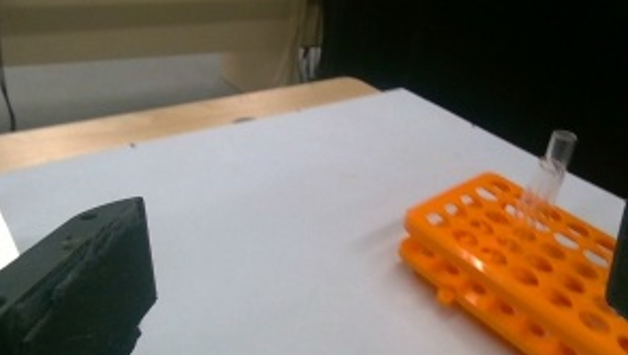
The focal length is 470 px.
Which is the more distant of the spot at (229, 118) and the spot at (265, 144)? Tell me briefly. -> My answer is the spot at (229, 118).
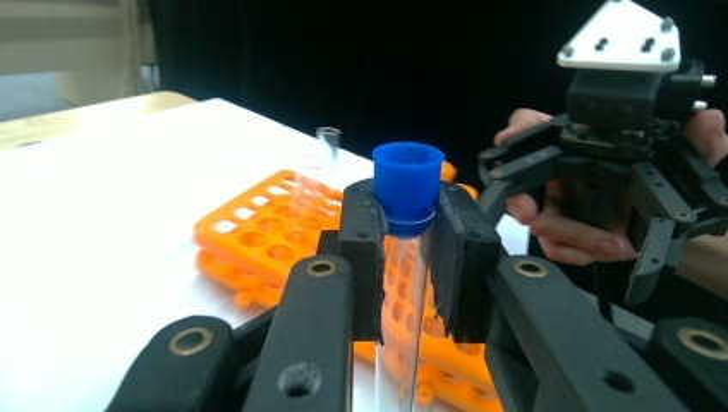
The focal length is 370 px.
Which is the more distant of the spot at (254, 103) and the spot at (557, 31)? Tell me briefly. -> My answer is the spot at (254, 103).
